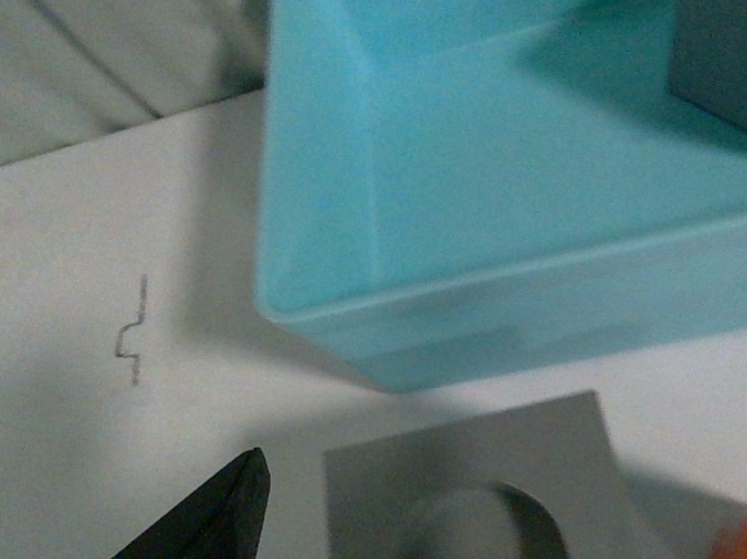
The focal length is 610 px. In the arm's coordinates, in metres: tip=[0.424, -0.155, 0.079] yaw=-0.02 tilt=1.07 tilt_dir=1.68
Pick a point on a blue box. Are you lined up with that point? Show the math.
Blue box: at (494, 200)
Going straight down, the gripper lands at: (538, 552)
Gap right in the picture ≈ -0.017 m
Gap up in the picture ≈ 0.187 m
Picture right, in the arm's axes = (cos(yaw), sin(yaw)) = (cos(-0.02), sin(-0.02)) = (1.000, -0.020)
Picture up, in the arm's axes = (-sin(yaw), cos(yaw)) = (0.020, 1.000)
Move = gap right · picture right + gap up · picture up = -0.017 · (1.000, -0.020) + 0.187 · (0.020, 1.000) = (-0.013, 0.187) m
Goal = tip + move = (0.424, -0.155) + (-0.013, 0.187) = (0.411, 0.032) m
Distance to move = √((-0.013)² + 0.187²) = 0.187 m
Lined up (within 0.02 m)? 0.187 ≥ 0.02, so no
